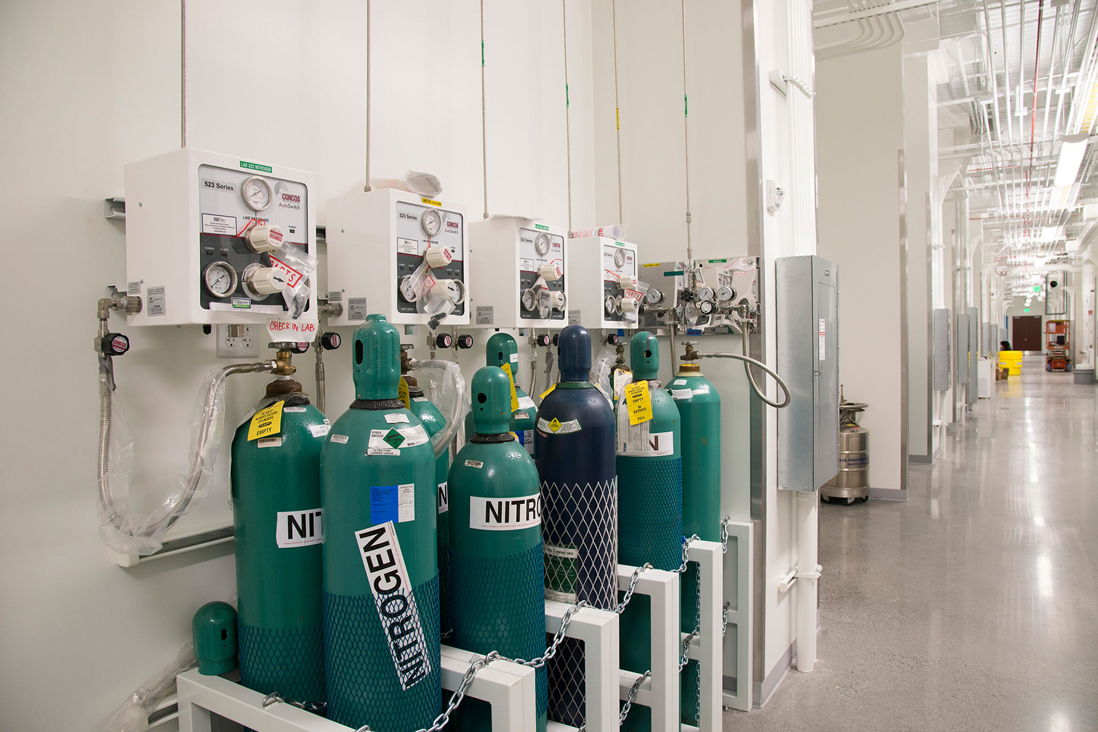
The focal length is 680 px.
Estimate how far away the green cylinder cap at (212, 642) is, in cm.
131.2
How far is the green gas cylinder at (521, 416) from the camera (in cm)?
179.0
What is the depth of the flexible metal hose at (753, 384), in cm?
233.2
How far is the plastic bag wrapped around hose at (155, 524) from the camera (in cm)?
123.6
